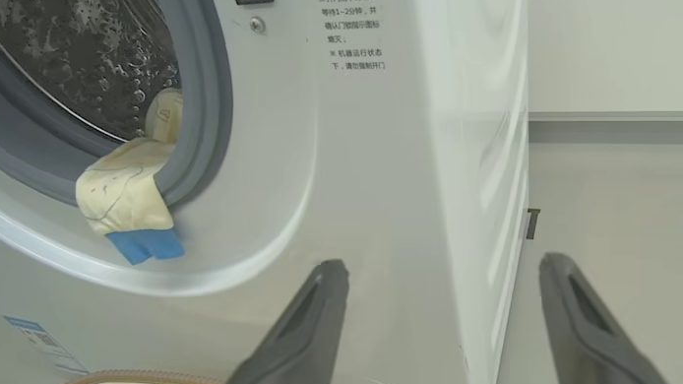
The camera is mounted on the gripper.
**Question:** what is distance of pixel column 224, row 85 to the camera
**Answer:** 12.5in.

**Question:** Tell me which of pixel column 314, row 333 and pixel column 532, row 325 sits nearer to the lens.
**Answer:** Pixel column 314, row 333.

**Question:** what is distance of pixel column 571, row 198 to the camera
**Answer:** 30.3in.

**Question:** Pixel column 505, row 295 is how far from the camera?
**Answer:** 21.2in.

**Question:** What is the range offset of pixel column 618, row 178 behind pixel column 406, row 278?
**Answer:** 17.5in.

